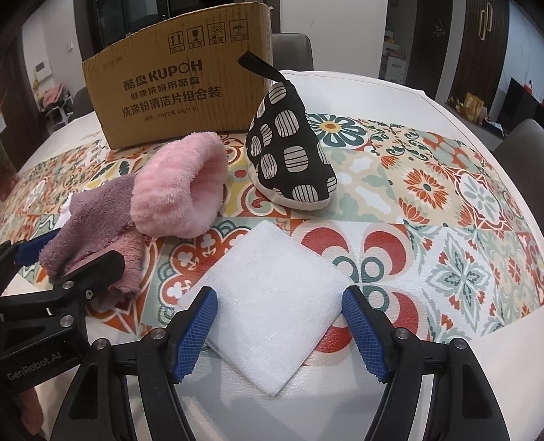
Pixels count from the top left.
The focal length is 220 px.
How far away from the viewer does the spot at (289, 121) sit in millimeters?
About 132 mm.
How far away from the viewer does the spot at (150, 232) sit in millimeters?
About 131 mm.
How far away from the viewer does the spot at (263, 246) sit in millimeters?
About 140 mm.
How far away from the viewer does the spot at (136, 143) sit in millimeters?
About 246 mm.
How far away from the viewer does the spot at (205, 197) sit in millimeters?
About 145 mm.
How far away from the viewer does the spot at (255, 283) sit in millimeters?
About 124 mm.
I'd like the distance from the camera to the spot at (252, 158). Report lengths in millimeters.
About 185 mm.
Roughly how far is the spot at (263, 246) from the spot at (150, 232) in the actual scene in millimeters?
About 76 mm.
